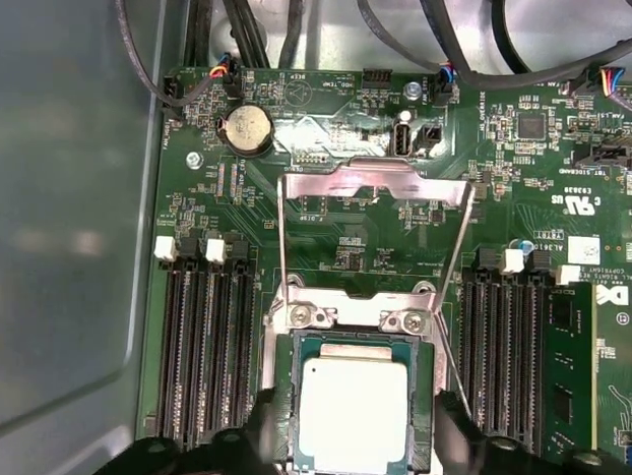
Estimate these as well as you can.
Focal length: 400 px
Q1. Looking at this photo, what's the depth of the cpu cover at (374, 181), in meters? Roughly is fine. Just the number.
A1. 0.12

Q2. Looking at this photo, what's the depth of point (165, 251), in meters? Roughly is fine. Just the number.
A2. 0.16

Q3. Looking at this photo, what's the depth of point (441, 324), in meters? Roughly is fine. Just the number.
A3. 0.16

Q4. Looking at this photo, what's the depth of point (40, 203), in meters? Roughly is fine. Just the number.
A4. 0.11

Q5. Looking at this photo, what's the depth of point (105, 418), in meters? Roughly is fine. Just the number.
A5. 0.15

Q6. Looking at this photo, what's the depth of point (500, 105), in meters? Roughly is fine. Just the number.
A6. 0.18

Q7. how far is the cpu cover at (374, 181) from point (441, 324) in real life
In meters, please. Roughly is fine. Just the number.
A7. 0.07

